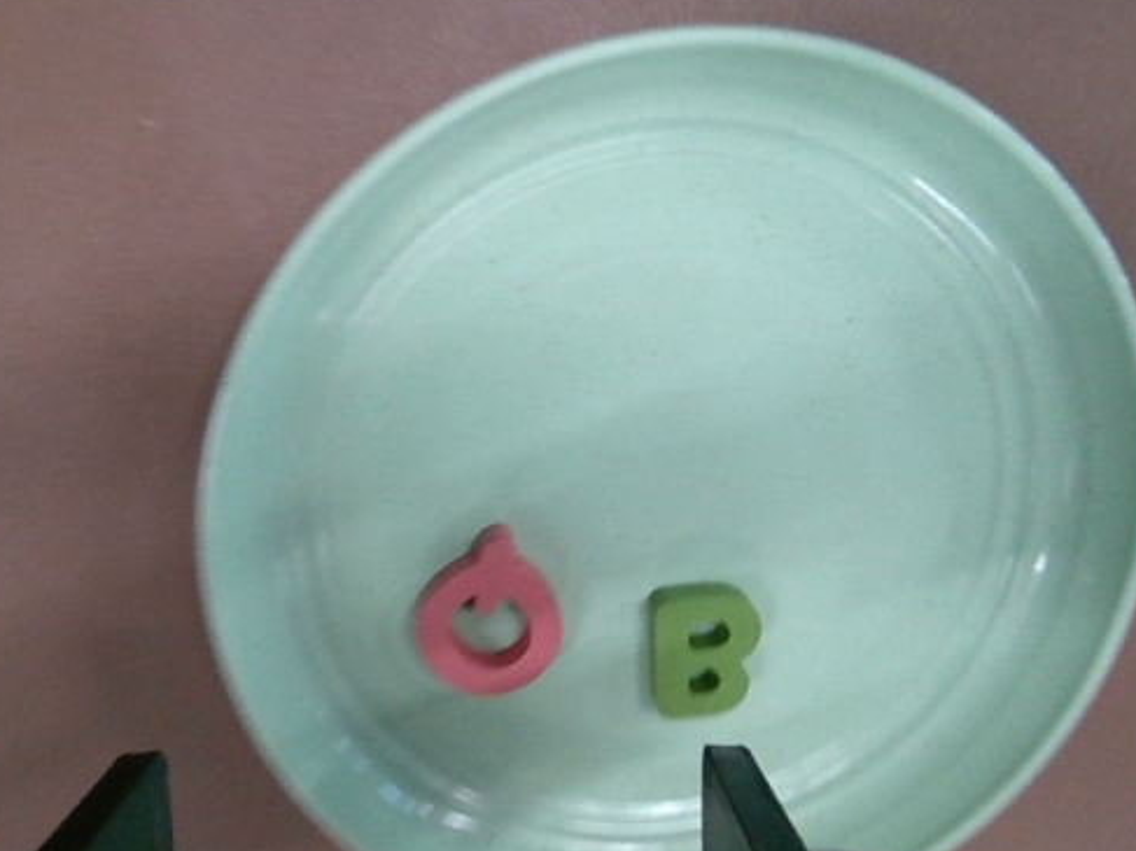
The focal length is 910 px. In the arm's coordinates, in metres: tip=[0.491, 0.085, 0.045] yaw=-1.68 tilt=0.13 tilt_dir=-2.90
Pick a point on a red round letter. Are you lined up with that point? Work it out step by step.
Red round letter: pixel (491, 619)
Spot straight below the gripper: (436, 655)
Error right in the picture ~ 0.013 m
Error up in the picture ~ 0.006 m
Picture right, in the arm's axes = (cos(yaw), sin(yaw)) = (cos(-1.68), sin(-1.68)) = (-0.109, -0.994)
Picture up, in the arm's axes = (-sin(yaw), cos(yaw)) = (0.994, -0.109)
Move = error right * picture right + error up * picture up = 0.013 * (-0.109, -0.994) + 0.006 * (0.994, -0.109) = (0.005, -0.014) m
Goal = tip + move = (0.491, 0.085) + (0.005, -0.014) = (0.496, 0.071) m
Length of the move = sqrt(0.005**2 + (-0.014)**2) = 0.015 m
Lined up (within 0.02 m)? 0.015 < 0.02, so yes
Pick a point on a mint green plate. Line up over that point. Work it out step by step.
Mint green plate: pixel (957, 290)
Spot straight below the gripper: (436, 655)
Error right in the picture ~ 0.115 m
Error up in the picture ~ 0.079 m
Picture right, in the arm's axes = (cos(yaw), sin(yaw)) = (cos(-1.68), sin(-1.68)) = (-0.109, -0.994)
Picture up, in the arm's axes = (-sin(yaw), cos(yaw)) = (0.994, -0.109)
Move = error right * picture right + error up * picture up = 0.115 * (-0.109, -0.994) + 0.079 * (0.994, -0.109) = (0.066, -0.123) m
Goal = tip + move = (0.491, 0.085) + (0.066, -0.123) = (0.557, -0.038) m
Length of the move = sqrt(0.066**2 + (-0.123)**2) = 0.140 m
Lined up already (within 0.02 m)? 0.140 >= 0.02, so no
